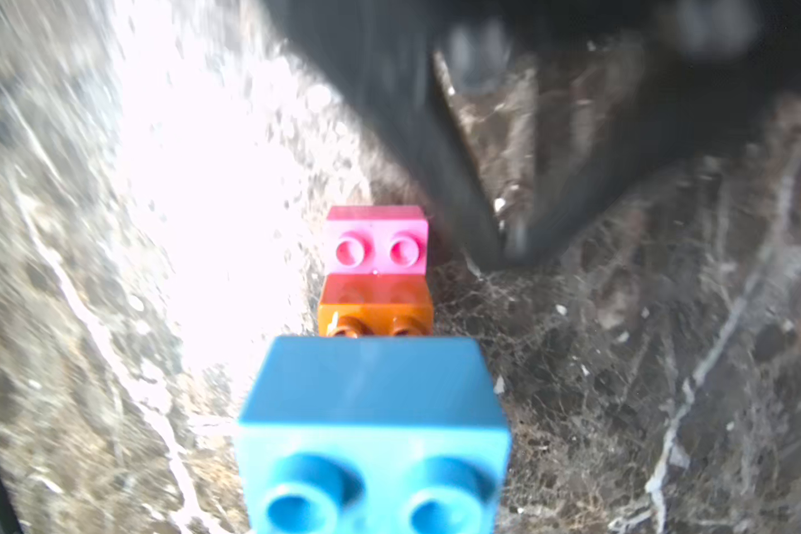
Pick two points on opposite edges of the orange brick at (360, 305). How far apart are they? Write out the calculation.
Physical size ≈ 3.1 cm
Opposite edges: (318, 305), (432, 305)
Size in pixels = 432 - 318 = 114 px
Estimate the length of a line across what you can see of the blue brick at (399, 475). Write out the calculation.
Physical size ≈ 3.5 cm
Opposite edges: (241, 475), (505, 475)
Size in pixels = 505 - 241 = 264 px
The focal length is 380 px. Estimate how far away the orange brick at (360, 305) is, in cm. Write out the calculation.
Depth = focal length * physical size / size in pixels = 380 * 3.1 / 114 = 10.3 cm
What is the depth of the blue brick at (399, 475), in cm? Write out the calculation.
Depth = focal length * physical size / size in pixels = 380 * 3.5 / 264 = 5.0 cm
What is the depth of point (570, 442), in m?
0.175
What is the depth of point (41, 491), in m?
0.200
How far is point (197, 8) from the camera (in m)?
0.135
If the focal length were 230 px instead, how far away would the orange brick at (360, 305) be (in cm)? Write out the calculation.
Depth = focal length * physical size / size in pixels = 230 * 3.1 / 114 = 6.3 cm
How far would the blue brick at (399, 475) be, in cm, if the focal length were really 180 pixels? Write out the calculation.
Depth = focal length * physical size / size in pixels = 180 * 3.5 / 264 = 2.4 cm
